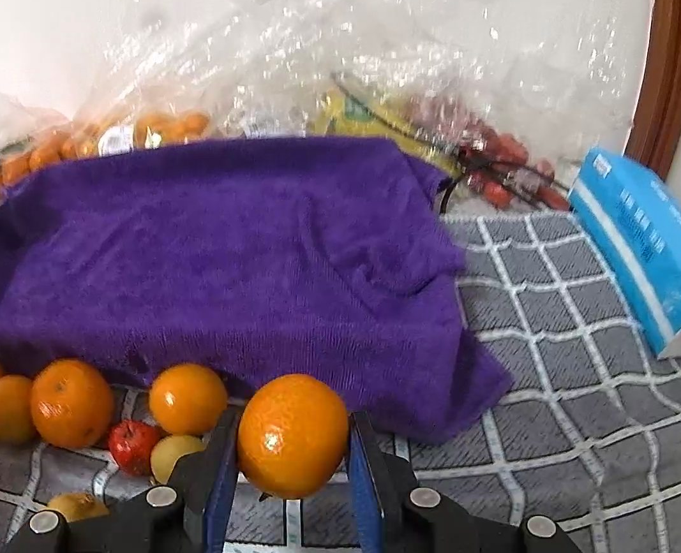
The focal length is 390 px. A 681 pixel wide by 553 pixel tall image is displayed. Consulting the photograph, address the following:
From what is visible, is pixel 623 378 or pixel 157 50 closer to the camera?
pixel 623 378

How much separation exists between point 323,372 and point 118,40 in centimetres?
39.0

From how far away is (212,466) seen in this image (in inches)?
3.03

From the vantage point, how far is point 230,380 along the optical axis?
0.16 m

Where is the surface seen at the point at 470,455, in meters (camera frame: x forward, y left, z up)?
(0.150, -0.058, -0.074)

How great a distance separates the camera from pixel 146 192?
30.3 cm

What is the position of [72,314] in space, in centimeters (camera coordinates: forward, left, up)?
(20.0, 16.3, -1.9)

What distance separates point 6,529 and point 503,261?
0.33m

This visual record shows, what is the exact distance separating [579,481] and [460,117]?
11.17 inches

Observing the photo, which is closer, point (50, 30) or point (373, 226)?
point (373, 226)

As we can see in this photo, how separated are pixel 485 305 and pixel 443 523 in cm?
17.2

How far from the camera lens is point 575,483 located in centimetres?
12.6

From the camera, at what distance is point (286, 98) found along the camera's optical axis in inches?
13.00

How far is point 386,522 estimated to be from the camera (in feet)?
0.21

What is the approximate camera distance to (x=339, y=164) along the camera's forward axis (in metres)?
0.31

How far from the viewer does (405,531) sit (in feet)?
0.21

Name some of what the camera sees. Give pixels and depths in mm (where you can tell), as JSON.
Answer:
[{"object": "glossy orange", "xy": [293, 435], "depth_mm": 92}, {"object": "fluffy purple towel", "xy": [209, 266], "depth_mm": 233}, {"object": "small red fruit", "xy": [134, 446], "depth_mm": 133}, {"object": "blue tissue pack", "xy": [656, 247]}]

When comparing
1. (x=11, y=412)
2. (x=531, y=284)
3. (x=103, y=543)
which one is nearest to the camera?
(x=103, y=543)
